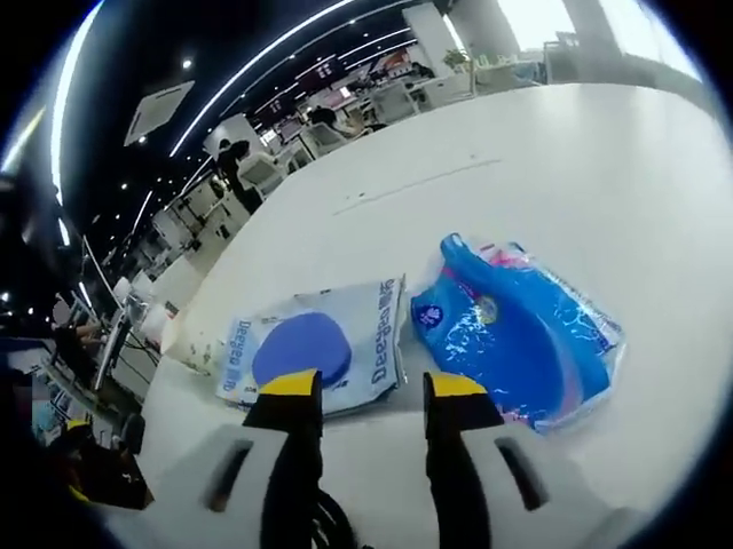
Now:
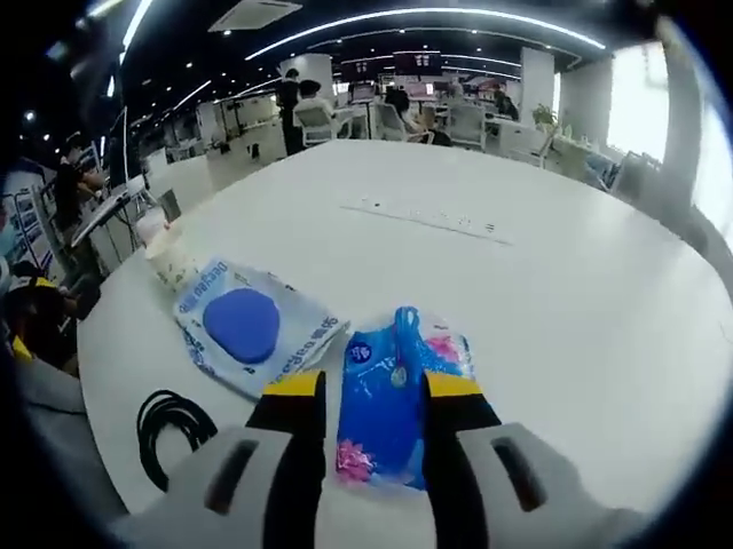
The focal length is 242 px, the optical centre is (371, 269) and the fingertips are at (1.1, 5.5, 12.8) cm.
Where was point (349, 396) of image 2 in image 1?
[448, 366]
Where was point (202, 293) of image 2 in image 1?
[239, 360]
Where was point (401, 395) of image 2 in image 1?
[504, 326]
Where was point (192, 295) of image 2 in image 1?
[231, 368]
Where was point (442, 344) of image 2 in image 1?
[500, 260]
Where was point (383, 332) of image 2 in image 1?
[438, 282]
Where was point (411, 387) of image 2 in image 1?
[509, 310]
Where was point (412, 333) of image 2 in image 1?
[471, 256]
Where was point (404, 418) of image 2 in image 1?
[528, 345]
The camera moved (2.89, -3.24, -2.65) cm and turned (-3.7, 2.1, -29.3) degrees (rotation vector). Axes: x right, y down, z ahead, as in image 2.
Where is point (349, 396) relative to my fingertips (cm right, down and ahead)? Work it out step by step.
Same point in image 1: (448, 366)
Lens distortion: too large to triangulate
Estimated depth: about 15.6 cm
Right of the camera: about -1.5 cm
Down from the camera: about 9.1 cm
Offset = (right, down, depth) - fingertips = (-1.5, 9.1, 15.6) - (1.1, 5.5, 12.8) = (-2.6, 3.6, 2.8) cm
Between the fingers? no
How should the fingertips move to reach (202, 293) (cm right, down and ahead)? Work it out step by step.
Same point in image 1: (239, 360)
Lens distortion: too large to triangulate
Estimated depth: about 25.3 cm
Right of the camera: about -21.6 cm
Down from the camera: about 3.1 cm
Offset = (right, down, depth) - fingertips = (-21.6, 3.1, 25.3) - (1.1, 5.5, 12.8) = (-22.7, -2.4, 12.5) cm
Between the fingers? no
